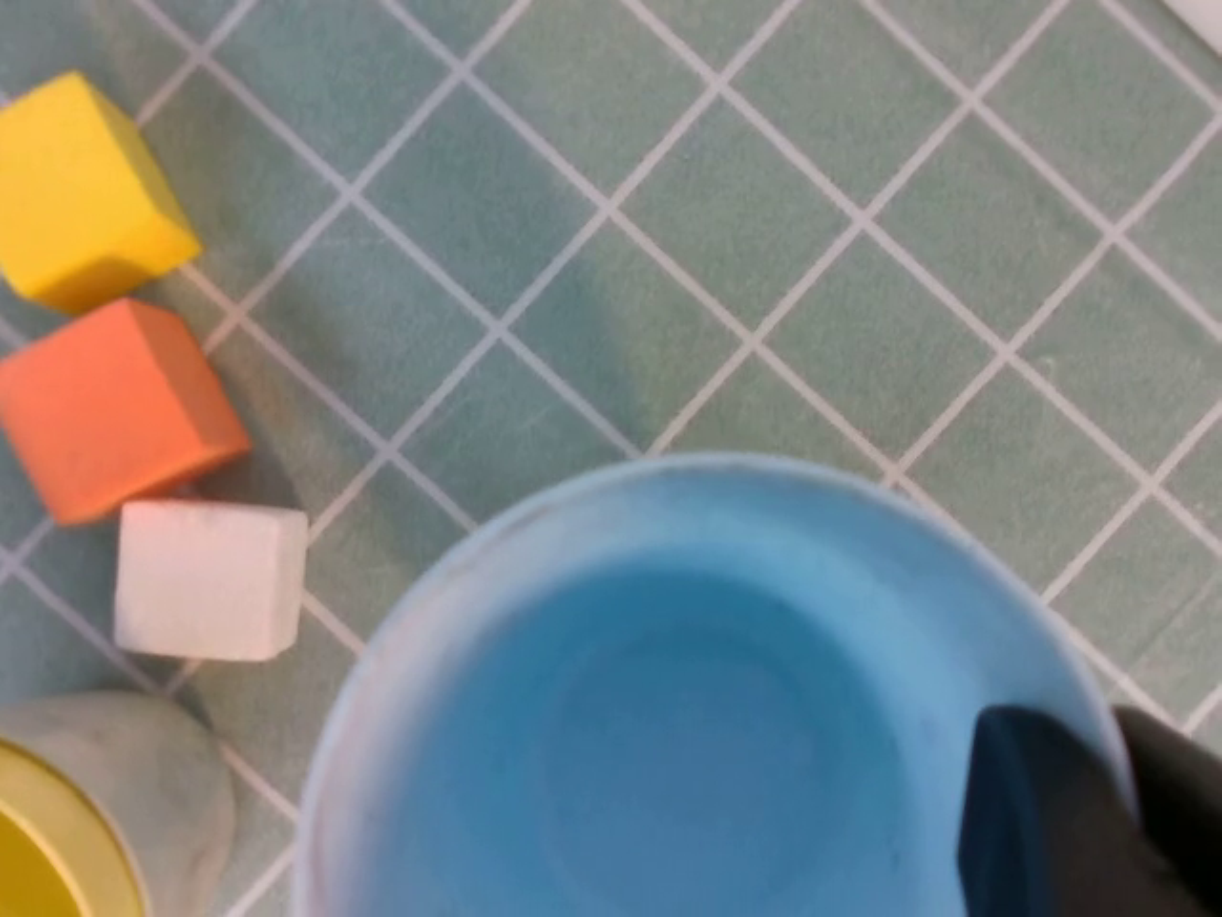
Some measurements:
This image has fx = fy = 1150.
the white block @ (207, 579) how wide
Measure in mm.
It measures about 40 mm.
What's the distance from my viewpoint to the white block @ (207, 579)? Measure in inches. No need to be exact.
Roughly 10 in.
